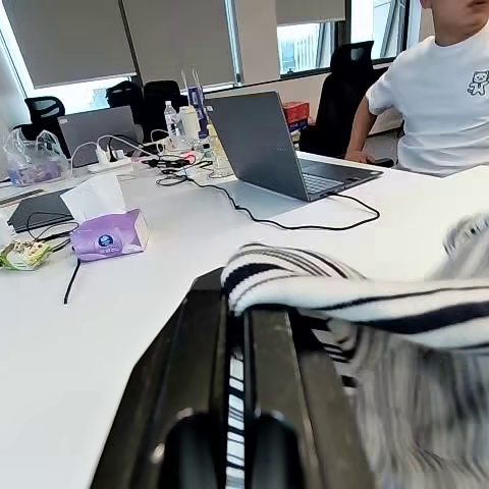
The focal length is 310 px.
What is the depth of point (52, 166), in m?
1.368
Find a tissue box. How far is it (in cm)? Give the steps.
Position in the image: (112, 234)
Opposite edges: (106, 215), (113, 256)
Apparent span = sqrt((113 - 106)^2 + (256 - 215)^2) = 42 px
Real span ≈ 7.7 cm
Distance = focal length * real span / apparent span = 310 * 7.7 / 42 = 56.8 cm
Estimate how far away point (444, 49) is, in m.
0.918
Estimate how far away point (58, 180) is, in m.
1.317
